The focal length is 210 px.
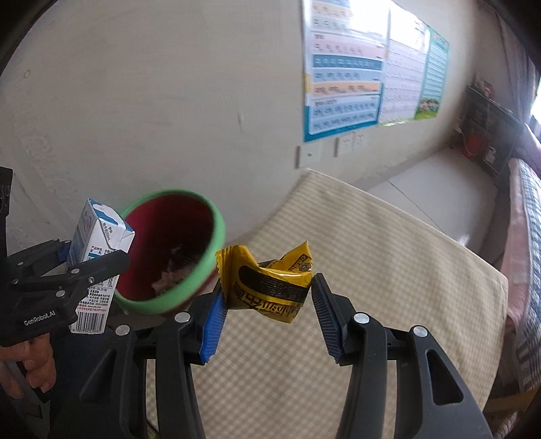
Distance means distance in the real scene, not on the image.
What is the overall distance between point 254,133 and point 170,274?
0.412 meters

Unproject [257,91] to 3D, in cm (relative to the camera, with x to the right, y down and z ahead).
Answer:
(-3.2, -33.1, 42.2)

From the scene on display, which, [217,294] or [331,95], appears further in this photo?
[331,95]

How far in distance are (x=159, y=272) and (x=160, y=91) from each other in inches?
16.55

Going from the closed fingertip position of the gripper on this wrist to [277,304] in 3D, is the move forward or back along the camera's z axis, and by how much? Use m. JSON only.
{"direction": "back", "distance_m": 0.031}

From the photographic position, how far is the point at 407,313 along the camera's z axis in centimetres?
23.2

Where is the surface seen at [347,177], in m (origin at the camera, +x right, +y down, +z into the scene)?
(0.341, -0.225, 0.865)

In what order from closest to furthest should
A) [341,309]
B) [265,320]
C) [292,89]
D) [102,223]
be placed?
[341,309] → [102,223] → [265,320] → [292,89]

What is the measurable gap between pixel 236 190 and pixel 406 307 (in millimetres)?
535

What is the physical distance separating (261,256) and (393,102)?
2.854 ft

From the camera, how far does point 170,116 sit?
36.5 cm

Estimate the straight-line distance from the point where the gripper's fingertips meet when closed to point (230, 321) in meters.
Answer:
0.157

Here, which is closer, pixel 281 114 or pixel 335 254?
pixel 335 254

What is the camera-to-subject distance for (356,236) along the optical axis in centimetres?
31.9

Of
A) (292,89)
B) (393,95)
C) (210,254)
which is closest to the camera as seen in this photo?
(210,254)

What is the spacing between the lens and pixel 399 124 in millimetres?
786

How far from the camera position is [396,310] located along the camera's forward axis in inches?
9.33

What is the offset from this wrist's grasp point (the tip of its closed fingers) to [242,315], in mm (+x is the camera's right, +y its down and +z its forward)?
(-39, 78, 124)

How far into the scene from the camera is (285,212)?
14.01 inches

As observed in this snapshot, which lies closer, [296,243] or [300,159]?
[296,243]

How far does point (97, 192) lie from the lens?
372 mm

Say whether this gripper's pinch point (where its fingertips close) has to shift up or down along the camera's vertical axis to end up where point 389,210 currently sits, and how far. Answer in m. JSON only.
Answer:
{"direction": "up", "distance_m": 0.069}

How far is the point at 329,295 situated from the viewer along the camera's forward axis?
0.303 ft

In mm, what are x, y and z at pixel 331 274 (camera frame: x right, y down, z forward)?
(87, 66, 283)

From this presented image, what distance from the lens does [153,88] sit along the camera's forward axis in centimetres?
29.9

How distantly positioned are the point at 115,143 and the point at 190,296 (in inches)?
14.42

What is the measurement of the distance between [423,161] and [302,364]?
5.371 ft
